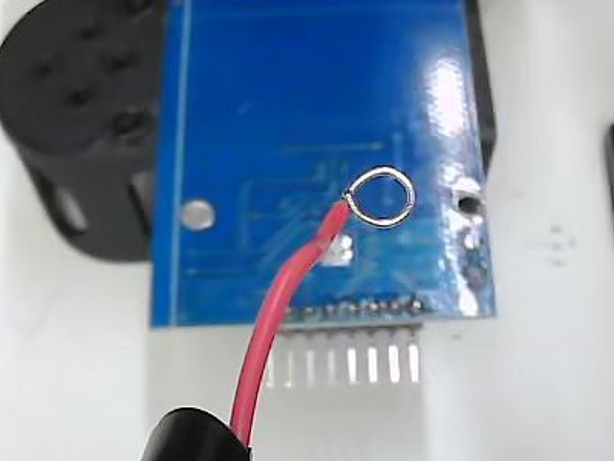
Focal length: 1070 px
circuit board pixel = x=307, y=74
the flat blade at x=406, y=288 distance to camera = not in the image
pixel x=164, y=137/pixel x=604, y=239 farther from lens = pixel x=604, y=239
